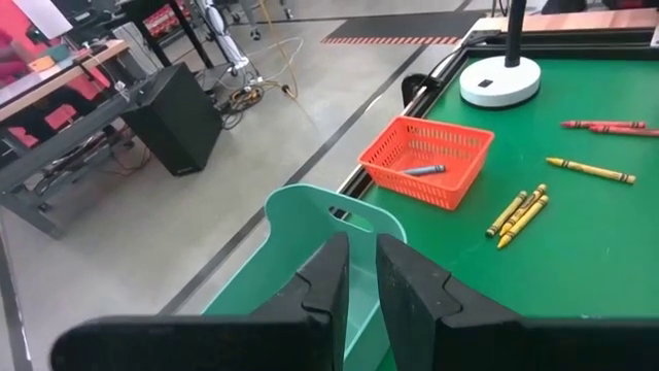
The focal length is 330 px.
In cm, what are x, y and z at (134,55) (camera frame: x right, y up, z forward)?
(-151.2, 101.8, 252.1)

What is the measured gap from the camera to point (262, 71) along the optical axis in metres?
3.341

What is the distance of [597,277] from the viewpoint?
32.6 cm

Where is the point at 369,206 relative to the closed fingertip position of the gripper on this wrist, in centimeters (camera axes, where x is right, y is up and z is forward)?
(2.5, 0.2, 21.5)

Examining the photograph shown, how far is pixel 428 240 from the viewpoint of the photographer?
417 millimetres

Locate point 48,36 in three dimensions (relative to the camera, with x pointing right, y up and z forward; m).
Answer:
(-1.809, 0.969, 2.107)

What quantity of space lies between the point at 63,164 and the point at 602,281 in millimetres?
3267

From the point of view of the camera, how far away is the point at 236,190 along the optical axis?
2.116 m

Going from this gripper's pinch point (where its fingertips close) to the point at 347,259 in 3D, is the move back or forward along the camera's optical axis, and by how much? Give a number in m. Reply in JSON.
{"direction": "back", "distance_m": 0.022}

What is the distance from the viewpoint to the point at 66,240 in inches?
93.22

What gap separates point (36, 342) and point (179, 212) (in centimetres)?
96.3

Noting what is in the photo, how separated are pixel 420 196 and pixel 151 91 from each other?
2.237 meters

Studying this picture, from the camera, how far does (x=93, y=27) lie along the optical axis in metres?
2.450

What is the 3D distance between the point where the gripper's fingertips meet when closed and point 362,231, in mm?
252

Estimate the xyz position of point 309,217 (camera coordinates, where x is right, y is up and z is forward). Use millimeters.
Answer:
(-28, -35, 404)

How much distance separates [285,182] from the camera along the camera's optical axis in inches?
78.77

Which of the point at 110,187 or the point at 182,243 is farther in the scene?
the point at 110,187

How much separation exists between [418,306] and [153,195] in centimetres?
267.4

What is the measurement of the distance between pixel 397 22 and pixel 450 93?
2.903 meters

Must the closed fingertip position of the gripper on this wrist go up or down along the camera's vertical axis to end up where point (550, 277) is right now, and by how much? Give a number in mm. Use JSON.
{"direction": "down", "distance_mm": 73}

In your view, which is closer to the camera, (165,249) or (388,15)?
(165,249)

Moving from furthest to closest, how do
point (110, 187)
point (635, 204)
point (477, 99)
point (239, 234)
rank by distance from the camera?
point (110, 187) > point (239, 234) > point (477, 99) > point (635, 204)

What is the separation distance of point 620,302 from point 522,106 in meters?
0.326

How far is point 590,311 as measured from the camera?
30.8 centimetres

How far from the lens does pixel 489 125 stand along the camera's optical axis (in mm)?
525

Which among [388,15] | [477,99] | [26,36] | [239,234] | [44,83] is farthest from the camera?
[388,15]

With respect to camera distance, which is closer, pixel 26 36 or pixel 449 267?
pixel 449 267
